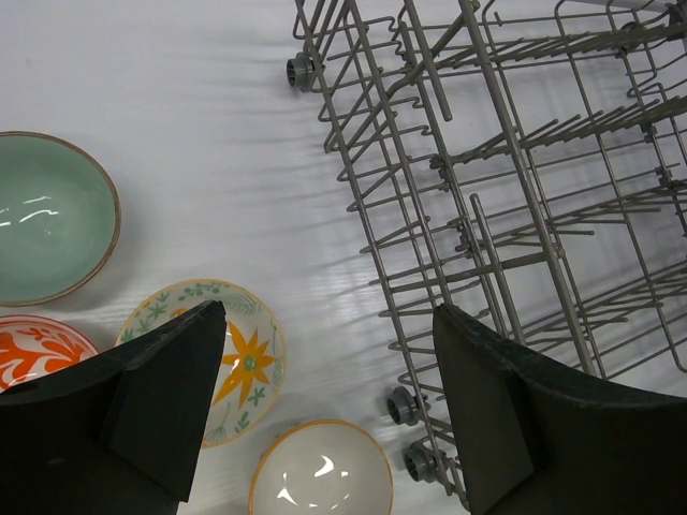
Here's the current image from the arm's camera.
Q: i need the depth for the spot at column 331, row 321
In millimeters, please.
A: Around 391 mm.
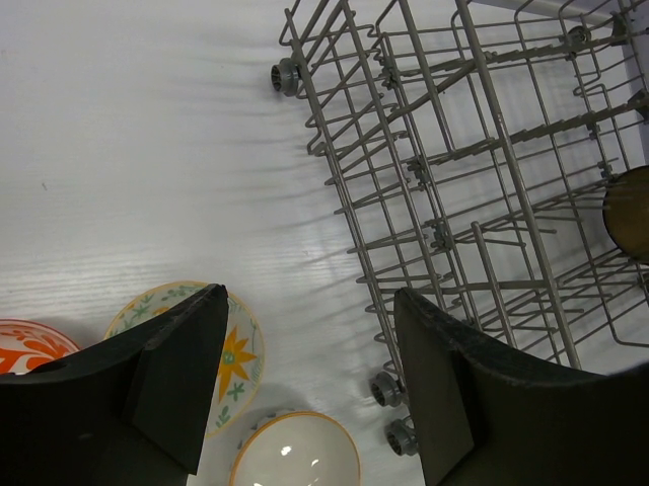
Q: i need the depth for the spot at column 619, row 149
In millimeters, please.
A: Around 566 mm.
